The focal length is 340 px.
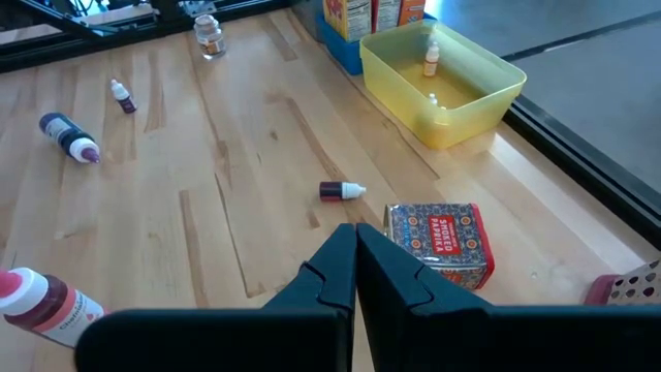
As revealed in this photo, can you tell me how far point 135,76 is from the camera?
1.796ft

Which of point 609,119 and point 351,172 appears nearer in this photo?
point 351,172

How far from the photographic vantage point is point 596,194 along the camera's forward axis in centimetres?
34.7

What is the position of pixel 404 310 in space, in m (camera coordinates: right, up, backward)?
(0.014, -0.023, -0.063)

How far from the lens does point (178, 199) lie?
0.377 m

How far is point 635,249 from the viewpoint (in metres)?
0.308

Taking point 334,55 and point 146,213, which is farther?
point 334,55

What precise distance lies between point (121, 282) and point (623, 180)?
20.07 inches

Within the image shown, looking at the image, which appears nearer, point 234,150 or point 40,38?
point 234,150

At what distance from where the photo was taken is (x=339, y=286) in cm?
6.6

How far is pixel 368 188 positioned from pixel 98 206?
0.304 m

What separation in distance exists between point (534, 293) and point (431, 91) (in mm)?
296

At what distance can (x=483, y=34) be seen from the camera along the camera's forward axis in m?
2.176

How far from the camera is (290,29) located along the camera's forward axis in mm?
622

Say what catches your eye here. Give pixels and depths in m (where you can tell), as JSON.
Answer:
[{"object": "yellow tray", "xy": [496, 93]}, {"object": "small bottle", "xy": [431, 60], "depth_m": 0.474}]

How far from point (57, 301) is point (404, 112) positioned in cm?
38.1

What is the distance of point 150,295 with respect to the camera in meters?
0.307

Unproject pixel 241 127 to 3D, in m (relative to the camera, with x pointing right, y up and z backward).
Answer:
(-0.116, 0.079, -0.450)
